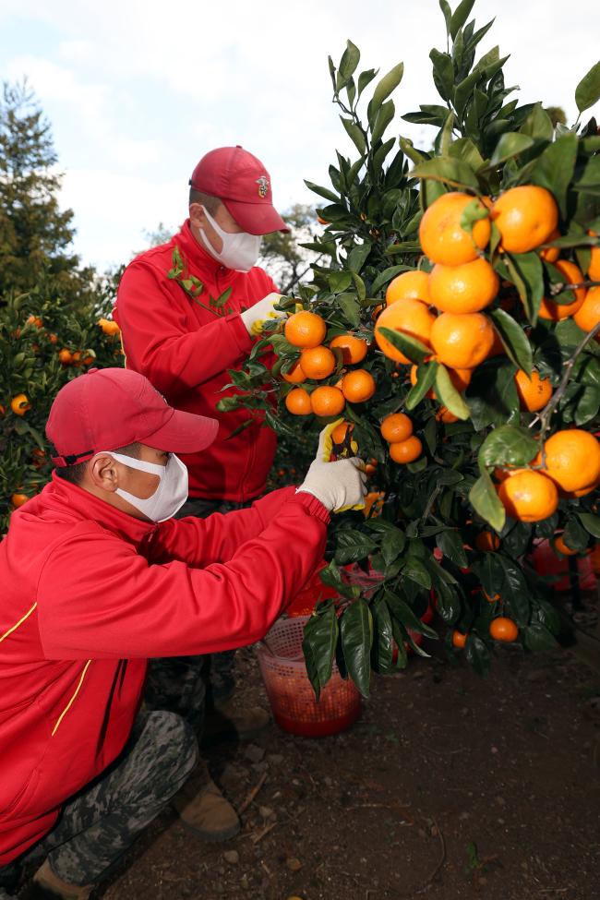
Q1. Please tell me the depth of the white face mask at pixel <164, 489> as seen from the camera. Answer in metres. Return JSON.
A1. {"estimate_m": 1.40}

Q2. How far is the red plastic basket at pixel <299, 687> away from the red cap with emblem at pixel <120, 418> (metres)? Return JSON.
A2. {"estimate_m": 0.87}

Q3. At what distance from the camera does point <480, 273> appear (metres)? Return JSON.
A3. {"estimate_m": 0.79}

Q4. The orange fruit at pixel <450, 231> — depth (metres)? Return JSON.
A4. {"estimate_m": 0.79}

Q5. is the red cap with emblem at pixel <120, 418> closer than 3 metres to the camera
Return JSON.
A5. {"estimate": true}

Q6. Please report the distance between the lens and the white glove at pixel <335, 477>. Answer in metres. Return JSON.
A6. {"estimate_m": 1.35}

